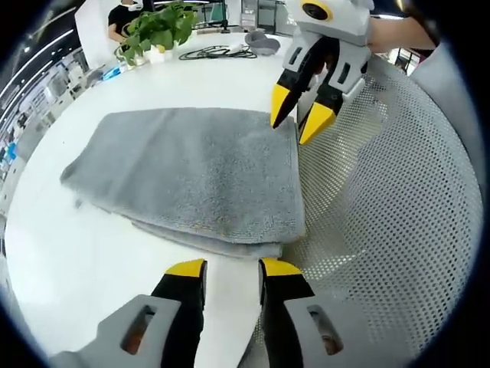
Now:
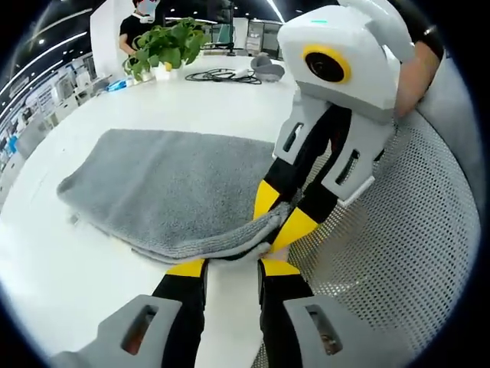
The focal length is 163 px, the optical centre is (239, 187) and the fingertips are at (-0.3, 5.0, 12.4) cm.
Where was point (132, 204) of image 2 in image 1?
[132, 181]
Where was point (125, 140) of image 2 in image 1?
[123, 122]
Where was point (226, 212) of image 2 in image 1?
[220, 179]
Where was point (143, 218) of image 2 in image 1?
[142, 193]
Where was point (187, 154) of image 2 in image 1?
[183, 129]
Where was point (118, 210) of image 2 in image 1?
[119, 188]
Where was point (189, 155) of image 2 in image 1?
[185, 129]
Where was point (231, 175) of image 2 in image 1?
[225, 145]
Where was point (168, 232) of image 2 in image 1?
[166, 203]
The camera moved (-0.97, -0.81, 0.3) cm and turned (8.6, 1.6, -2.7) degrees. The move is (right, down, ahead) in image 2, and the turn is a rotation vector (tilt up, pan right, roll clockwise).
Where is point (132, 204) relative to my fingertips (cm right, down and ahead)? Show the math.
In image 1: (132, 181)
Lens distortion: too large to triangulate
Depth ≈ 15.3 cm
Right of the camera ≈ -11.8 cm
Down from the camera ≈ 1.9 cm
From the fingertips = (right, down, depth) − fingertips = (-11.8, 1.9, 15.3) − (-0.3, 5.0, 12.4) = (-11.5, -3.1, 2.9) cm
If I closed now, would that point be between the fingertips? no
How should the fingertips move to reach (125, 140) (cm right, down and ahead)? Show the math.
In image 1: (123, 122)
Lens distortion: too large to triangulate
Depth ≈ 22.7 cm
Right of the camera ≈ -20.1 cm
Down from the camera ≈ -8.2 cm
From the fingertips = (right, down, depth) − fingertips = (-20.1, -8.2, 22.7) − (-0.3, 5.0, 12.4) = (-19.8, -13.2, 10.3) cm
If I closed now, would that point be between the fingertips? no
